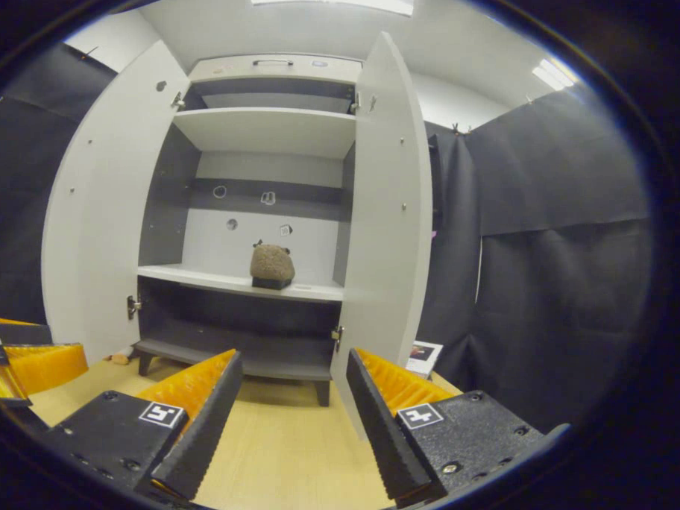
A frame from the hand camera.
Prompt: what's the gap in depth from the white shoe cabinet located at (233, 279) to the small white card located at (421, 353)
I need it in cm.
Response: 23.0 cm

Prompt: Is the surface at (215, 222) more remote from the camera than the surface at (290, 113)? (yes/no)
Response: Yes

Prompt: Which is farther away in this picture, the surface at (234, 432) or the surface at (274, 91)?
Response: The surface at (274, 91)

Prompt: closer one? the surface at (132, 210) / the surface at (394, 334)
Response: The surface at (394, 334)

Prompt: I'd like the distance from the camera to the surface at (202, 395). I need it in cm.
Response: 7.8 cm

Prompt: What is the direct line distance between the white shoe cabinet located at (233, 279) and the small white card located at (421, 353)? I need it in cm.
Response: 61.9 cm

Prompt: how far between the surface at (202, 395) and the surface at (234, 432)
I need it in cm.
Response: 39.5 cm

